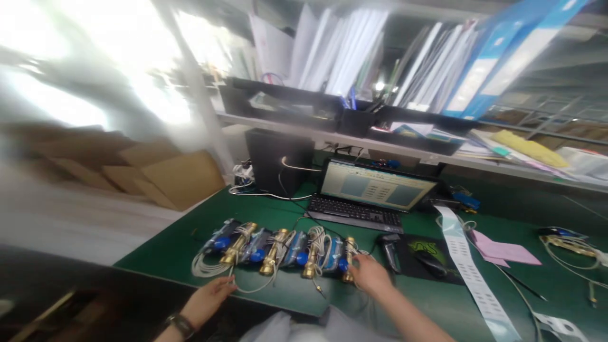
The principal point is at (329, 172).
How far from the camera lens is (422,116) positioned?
443 mm

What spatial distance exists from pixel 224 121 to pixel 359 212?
0.72m

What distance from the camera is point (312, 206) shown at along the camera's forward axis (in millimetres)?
686

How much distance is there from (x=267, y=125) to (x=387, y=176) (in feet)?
1.60

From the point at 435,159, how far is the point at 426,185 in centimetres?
15.8

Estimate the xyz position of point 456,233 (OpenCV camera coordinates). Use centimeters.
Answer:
(56.5, 36.3, 66.9)

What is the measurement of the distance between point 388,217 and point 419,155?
415 millimetres

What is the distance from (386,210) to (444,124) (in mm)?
521

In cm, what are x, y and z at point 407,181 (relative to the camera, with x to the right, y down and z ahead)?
(29.6, 4.5, 56.9)

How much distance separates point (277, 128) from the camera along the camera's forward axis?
1.623ft

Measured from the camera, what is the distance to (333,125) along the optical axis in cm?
43.8

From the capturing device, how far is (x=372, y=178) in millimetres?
597

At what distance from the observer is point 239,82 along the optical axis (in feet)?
1.34

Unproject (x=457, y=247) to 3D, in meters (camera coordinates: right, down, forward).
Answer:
(0.541, 0.422, 0.631)

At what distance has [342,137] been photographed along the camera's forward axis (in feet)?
1.54

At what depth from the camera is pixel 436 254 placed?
0.60 m

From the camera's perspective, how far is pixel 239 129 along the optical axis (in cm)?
54.8

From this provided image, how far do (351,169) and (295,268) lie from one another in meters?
0.48
